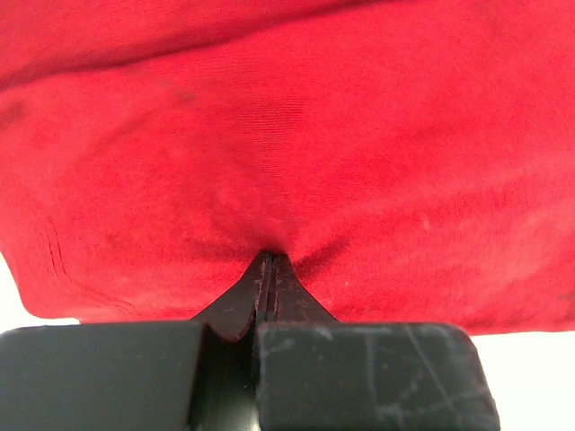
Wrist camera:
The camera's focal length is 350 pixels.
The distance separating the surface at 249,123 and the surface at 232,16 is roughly 3.1cm.
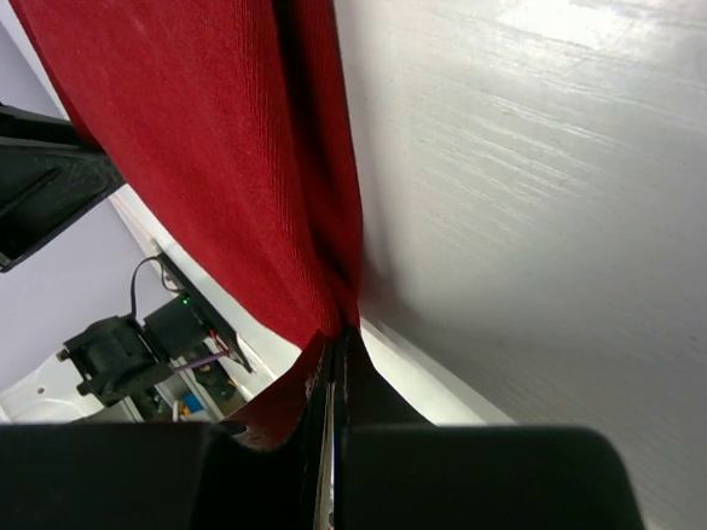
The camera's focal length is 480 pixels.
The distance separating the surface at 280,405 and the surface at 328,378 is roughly 1.7cm.
